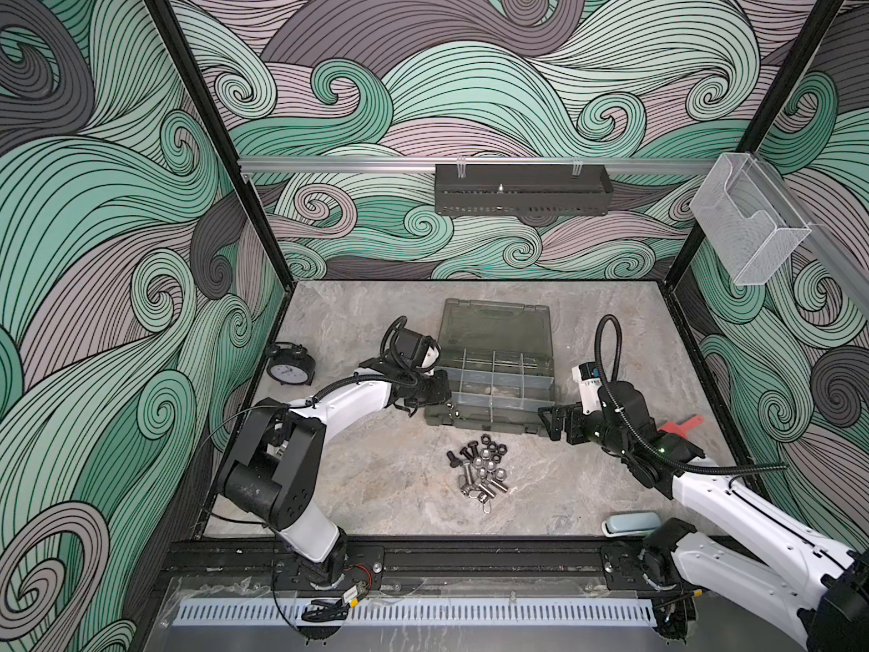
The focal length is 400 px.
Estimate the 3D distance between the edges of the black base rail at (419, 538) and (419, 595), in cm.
9.2
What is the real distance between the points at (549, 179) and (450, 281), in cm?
43.5
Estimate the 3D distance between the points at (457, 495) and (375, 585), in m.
0.216
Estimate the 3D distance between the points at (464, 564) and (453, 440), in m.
0.244
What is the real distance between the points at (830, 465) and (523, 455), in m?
0.568
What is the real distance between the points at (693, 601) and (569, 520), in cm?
23.8
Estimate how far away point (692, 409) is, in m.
0.967
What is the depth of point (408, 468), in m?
0.872
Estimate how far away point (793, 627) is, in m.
0.464
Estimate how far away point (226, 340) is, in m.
0.967
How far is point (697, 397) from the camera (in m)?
0.988
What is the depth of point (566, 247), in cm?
119.2
